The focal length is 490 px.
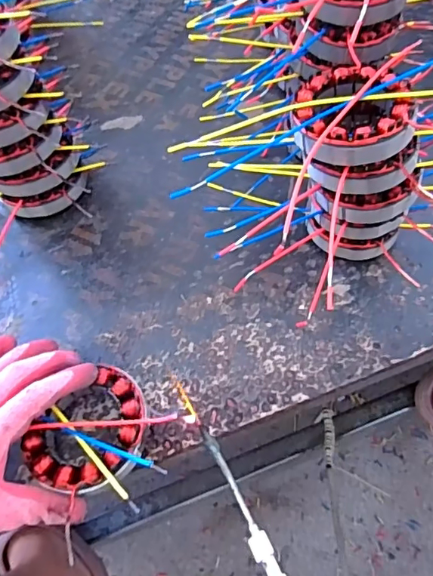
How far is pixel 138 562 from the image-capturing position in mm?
874

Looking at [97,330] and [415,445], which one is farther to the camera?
[415,445]

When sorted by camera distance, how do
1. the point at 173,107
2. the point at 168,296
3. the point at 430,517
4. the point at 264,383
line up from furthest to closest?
the point at 430,517 > the point at 173,107 > the point at 168,296 > the point at 264,383

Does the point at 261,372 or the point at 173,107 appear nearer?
the point at 261,372

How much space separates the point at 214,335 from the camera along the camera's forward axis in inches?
16.85

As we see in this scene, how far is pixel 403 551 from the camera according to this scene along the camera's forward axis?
820mm

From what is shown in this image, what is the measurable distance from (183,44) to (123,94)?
113 mm

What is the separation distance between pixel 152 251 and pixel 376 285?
211mm

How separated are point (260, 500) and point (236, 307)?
0.559 m

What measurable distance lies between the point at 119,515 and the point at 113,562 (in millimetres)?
166

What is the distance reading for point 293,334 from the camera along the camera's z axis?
1.376 ft

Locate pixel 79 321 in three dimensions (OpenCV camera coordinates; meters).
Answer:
(-0.118, 0.027, 0.446)

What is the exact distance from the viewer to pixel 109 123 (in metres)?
0.553

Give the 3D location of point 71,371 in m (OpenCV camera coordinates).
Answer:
(-0.101, 0.057, 0.369)

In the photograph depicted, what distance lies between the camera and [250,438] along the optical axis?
914 mm

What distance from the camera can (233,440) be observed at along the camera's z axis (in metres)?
0.912

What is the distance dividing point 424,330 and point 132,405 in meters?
0.242

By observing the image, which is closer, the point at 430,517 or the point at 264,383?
the point at 264,383

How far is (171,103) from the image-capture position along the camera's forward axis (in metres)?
0.564

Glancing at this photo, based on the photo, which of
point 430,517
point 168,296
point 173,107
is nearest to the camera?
point 168,296

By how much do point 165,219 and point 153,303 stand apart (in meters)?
0.090

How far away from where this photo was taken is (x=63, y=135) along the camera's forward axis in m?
0.454

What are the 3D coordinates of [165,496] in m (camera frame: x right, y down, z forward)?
(-0.070, 0.298, 0.766)
